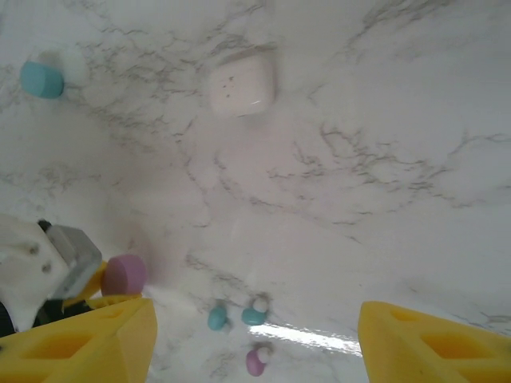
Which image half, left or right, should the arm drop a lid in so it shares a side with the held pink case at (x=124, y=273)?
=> Left.
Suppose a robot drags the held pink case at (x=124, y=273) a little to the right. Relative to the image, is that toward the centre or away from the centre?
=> Toward the centre.
